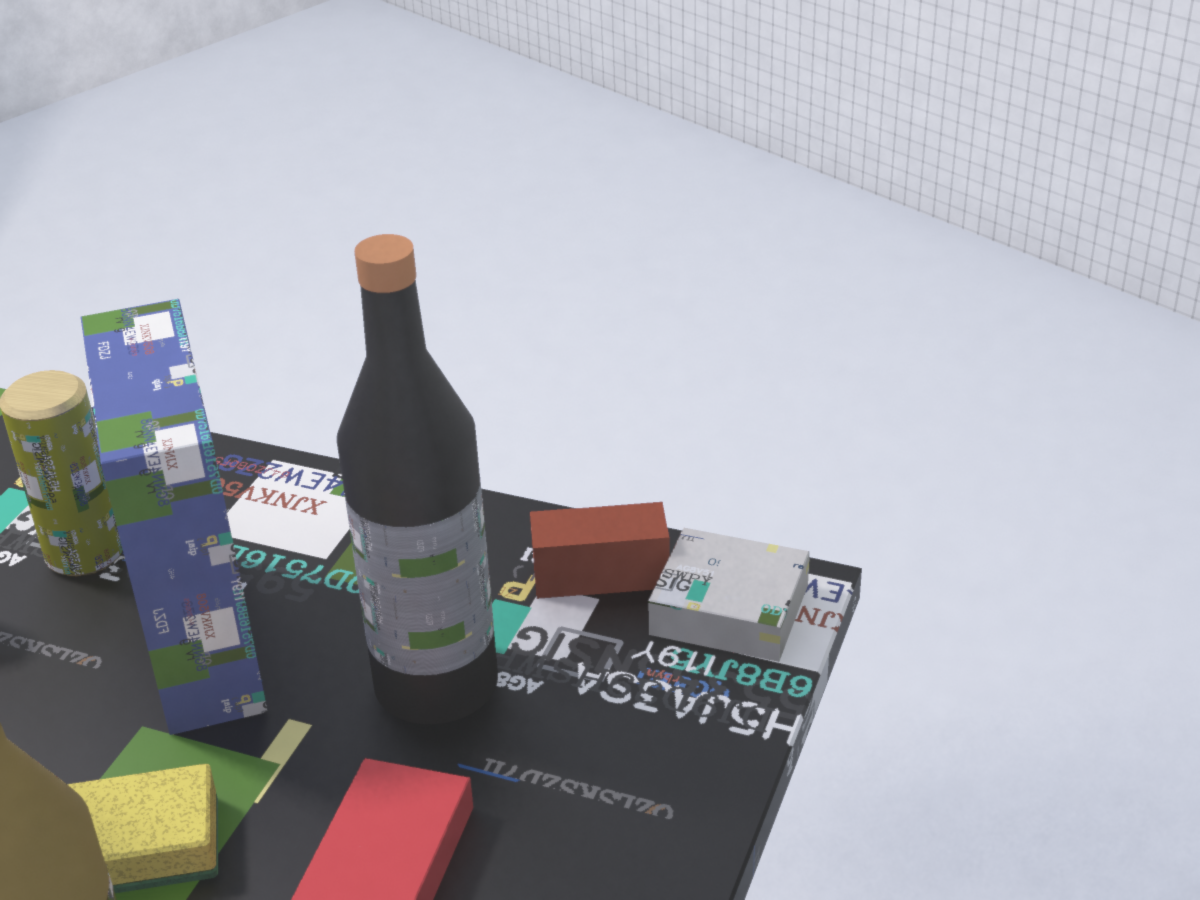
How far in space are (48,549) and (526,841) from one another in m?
0.40

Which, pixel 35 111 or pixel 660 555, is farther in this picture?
pixel 35 111

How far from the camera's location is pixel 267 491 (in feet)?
3.99

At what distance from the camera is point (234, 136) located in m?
3.75

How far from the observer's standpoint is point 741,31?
11.514 feet

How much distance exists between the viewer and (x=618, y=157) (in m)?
3.61

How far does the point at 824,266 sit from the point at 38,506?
2.29m

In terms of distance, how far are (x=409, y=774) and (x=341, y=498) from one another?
295 mm

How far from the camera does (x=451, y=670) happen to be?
1005 mm

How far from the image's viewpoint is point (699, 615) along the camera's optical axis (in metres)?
1.06

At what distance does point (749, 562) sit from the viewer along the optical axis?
109.1cm

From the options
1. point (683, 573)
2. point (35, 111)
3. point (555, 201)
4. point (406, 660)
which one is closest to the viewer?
point (406, 660)

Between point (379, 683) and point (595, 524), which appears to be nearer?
point (379, 683)

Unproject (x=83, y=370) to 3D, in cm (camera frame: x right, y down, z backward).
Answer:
(-90.2, -13.9, -302.5)

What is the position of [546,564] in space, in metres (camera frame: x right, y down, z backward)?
(-0.034, 0.073, -1.098)

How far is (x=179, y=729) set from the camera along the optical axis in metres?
1.02

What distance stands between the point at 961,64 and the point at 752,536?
1.09 m
